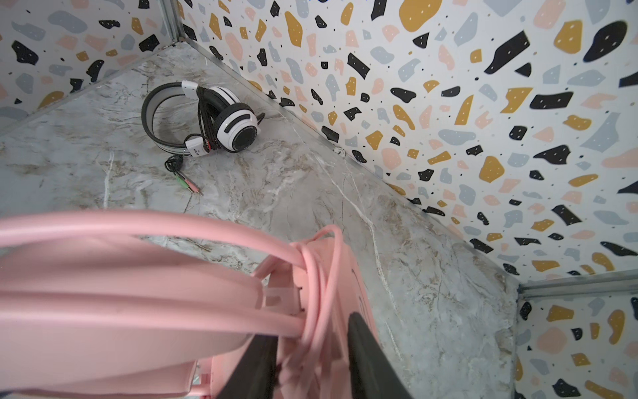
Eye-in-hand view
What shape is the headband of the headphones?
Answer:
The headband is a curved arc, like a letter C.
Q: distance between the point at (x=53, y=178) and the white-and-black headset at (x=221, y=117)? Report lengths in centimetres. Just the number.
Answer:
31.9
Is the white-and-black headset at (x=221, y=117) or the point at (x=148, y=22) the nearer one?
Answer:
white-and-black headset at (x=221, y=117)
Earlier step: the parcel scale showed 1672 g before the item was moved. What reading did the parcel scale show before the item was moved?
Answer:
1672 g
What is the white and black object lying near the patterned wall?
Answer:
A pair of headphones
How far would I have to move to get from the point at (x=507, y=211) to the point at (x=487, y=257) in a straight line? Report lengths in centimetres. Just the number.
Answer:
17.8
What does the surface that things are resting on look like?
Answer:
It is a grey, marble-look surface with pale veins.
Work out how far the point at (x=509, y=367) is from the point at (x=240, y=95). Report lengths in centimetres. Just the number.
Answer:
88.4
